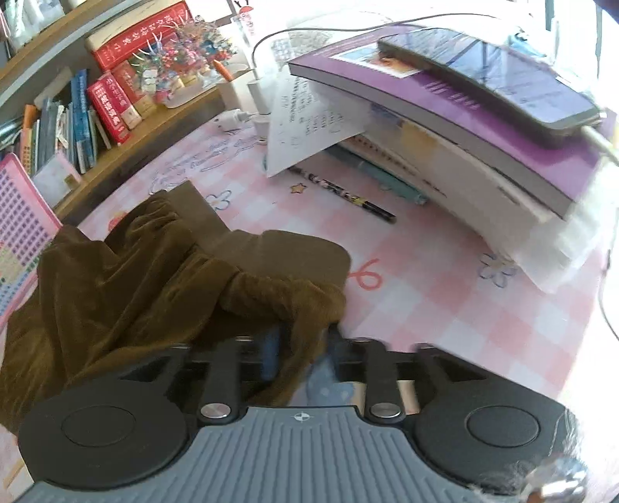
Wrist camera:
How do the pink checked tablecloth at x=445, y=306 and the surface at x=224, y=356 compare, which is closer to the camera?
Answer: The surface at x=224, y=356
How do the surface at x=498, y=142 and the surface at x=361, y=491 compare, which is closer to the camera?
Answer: The surface at x=361, y=491
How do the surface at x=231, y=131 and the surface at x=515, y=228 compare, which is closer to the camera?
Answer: The surface at x=515, y=228
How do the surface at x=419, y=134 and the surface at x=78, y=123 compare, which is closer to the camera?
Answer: The surface at x=419, y=134
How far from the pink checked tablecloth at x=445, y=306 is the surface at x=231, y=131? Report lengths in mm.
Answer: Around 377 millimetres
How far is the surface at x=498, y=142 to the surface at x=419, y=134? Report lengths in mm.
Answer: Around 57 millimetres
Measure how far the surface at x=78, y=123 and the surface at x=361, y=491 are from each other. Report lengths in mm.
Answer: Around 620 millimetres
